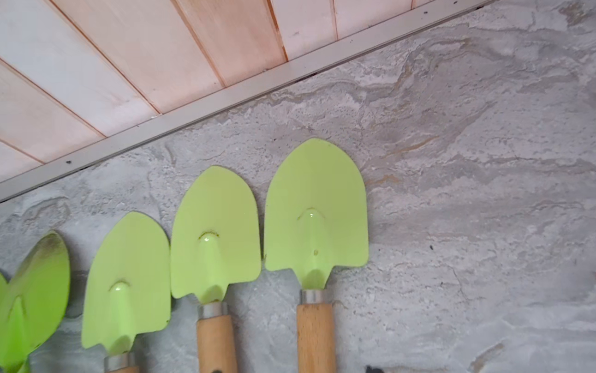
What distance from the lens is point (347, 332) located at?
19.1 cm

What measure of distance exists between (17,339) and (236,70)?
255 mm

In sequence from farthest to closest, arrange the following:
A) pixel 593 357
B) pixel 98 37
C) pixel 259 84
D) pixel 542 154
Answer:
pixel 259 84 > pixel 98 37 > pixel 542 154 > pixel 593 357

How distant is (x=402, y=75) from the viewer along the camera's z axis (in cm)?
24.3

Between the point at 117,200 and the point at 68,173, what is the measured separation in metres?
0.087

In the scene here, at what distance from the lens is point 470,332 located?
0.175m

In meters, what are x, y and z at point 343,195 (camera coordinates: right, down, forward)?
(0.031, 0.006, 0.212)

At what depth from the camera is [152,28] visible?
23.6 centimetres

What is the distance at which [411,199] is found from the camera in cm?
21.0

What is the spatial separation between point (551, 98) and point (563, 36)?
1.86 inches

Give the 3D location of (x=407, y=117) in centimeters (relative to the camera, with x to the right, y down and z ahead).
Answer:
(8.0, -4.6, 23.0)

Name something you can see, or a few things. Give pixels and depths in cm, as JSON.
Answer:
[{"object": "light green shovel", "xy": [316, 211], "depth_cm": 20.8}]

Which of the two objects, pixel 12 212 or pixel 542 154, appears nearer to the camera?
pixel 542 154

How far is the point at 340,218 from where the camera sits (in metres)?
0.205

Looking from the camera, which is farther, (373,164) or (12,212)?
(12,212)

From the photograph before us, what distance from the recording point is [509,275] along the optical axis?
18.0 centimetres

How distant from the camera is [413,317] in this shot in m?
0.185

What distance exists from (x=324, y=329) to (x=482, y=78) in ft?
0.647
